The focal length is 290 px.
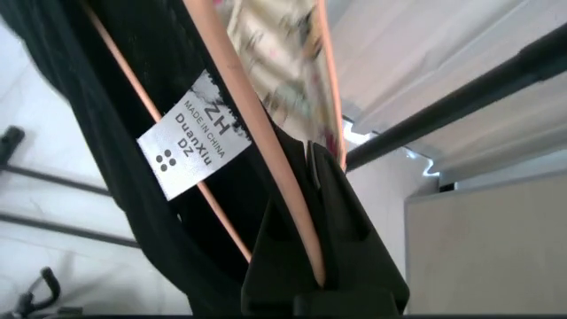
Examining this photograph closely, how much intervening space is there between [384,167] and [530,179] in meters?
0.599

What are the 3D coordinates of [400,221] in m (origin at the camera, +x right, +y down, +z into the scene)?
(0.594, 0.310, 1.444)

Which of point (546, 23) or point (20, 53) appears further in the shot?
point (20, 53)

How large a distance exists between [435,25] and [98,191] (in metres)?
1.285

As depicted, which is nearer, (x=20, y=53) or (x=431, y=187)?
(x=20, y=53)

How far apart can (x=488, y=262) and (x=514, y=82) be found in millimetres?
1217

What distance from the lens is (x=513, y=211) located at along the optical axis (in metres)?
1.065

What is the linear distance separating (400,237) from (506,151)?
631 mm

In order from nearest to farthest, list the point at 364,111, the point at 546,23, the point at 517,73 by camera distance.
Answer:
the point at 517,73, the point at 546,23, the point at 364,111

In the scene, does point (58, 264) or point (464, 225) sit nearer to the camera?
point (58, 264)

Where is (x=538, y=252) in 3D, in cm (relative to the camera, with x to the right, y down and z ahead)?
(86.5, 31.6, 96.1)

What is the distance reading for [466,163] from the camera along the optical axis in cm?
148.8

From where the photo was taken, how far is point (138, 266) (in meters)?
0.965

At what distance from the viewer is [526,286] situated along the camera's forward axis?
3.149ft

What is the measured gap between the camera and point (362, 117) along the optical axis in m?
1.429

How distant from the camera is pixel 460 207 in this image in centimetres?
123.8

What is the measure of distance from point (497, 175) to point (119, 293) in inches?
63.21

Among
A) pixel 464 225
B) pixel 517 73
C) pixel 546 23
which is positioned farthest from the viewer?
pixel 464 225

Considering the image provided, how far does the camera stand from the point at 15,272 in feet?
2.748

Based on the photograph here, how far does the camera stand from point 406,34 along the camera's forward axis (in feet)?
3.375

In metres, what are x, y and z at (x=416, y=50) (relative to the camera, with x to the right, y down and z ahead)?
(0.505, -0.405, 1.071)

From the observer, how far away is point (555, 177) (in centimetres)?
99.0

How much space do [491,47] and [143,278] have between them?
4.666 ft
